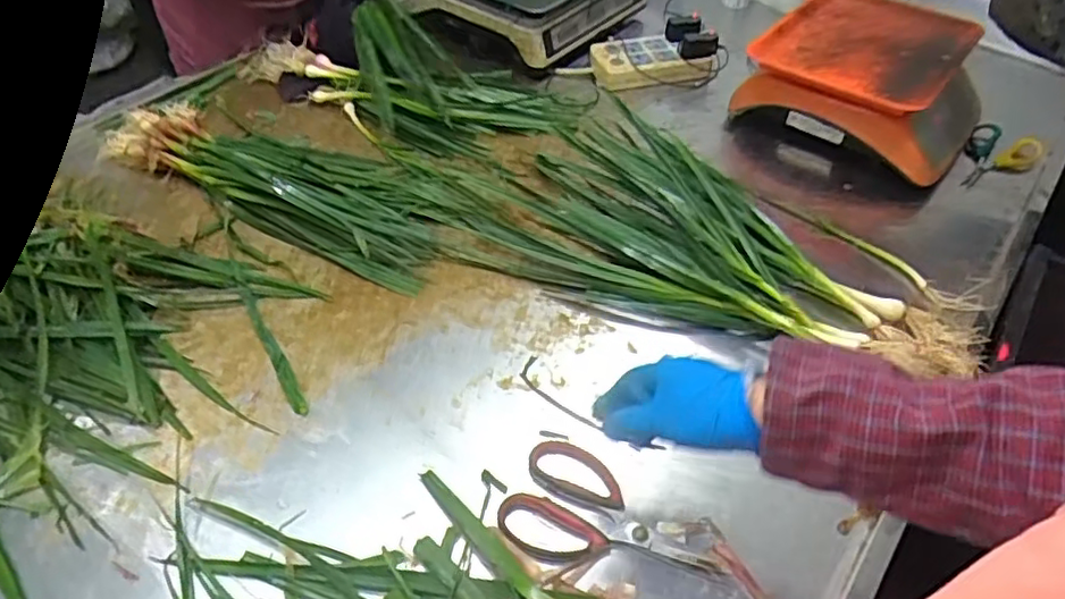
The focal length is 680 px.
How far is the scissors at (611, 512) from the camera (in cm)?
57.5
